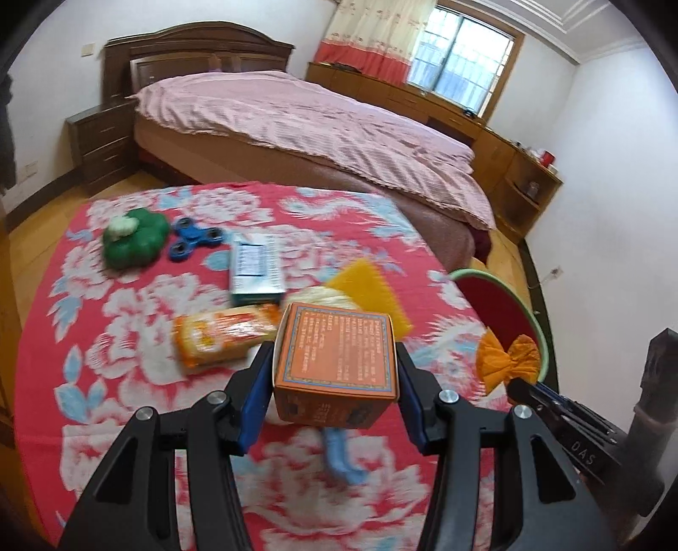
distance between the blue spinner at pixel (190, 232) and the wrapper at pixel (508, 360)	0.350m.
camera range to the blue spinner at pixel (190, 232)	0.269m.
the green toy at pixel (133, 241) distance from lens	0.213m.
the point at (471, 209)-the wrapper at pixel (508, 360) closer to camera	The wrapper at pixel (508, 360).
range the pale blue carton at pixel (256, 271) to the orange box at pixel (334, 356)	0.166m.
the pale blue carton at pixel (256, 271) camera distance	0.244m.
